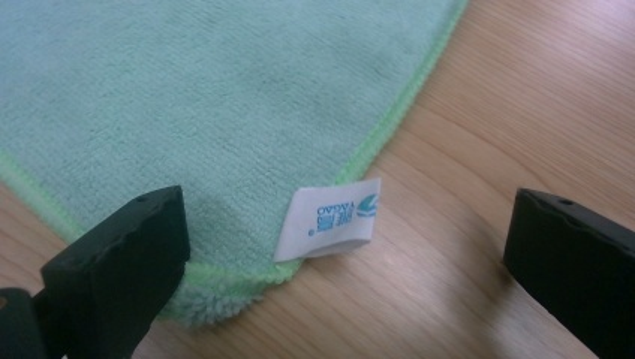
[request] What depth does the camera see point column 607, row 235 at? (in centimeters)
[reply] Approx. 6.0 centimeters.
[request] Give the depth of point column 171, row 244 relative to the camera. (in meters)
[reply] Approx. 0.076 meters.
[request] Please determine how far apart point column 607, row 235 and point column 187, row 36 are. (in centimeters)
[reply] Approx. 14.4 centimeters.
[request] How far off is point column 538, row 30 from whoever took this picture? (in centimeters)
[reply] Approx. 13.6 centimeters.
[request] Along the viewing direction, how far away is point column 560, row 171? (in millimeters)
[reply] Approx. 111 millimeters.
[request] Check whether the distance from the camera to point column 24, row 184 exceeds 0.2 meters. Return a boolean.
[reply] False
